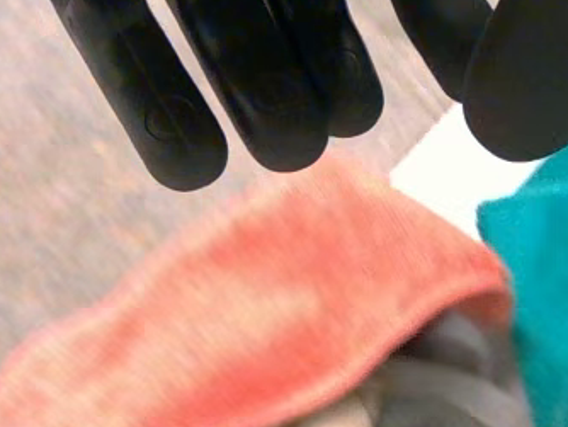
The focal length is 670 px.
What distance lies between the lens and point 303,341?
300 millimetres

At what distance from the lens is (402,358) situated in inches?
12.52

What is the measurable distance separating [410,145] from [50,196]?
1.172 ft

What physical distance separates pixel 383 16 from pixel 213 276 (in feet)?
1.456

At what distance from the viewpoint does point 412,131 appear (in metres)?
0.700

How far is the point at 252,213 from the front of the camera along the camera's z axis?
0.339 m

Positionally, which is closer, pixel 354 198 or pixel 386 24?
pixel 354 198

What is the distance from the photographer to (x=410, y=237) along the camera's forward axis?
297mm

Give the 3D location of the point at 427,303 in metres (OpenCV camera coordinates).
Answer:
(0.060, 0.038, 0.277)

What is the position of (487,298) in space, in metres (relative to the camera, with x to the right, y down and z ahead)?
(0.088, 0.037, 0.284)

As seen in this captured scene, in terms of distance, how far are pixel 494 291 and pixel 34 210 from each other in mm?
477

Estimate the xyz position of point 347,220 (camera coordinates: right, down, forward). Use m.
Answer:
(0.031, 0.003, 0.318)

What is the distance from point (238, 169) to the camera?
2.193 feet

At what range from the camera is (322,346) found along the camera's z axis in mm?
299

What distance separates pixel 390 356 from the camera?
317 mm

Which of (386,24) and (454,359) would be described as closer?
(454,359)

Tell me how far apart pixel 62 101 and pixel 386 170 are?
0.322 meters

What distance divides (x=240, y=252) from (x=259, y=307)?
0.106ft

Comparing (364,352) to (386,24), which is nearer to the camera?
(364,352)

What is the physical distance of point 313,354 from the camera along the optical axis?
0.297 metres

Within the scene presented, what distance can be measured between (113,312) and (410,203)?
0.485ft
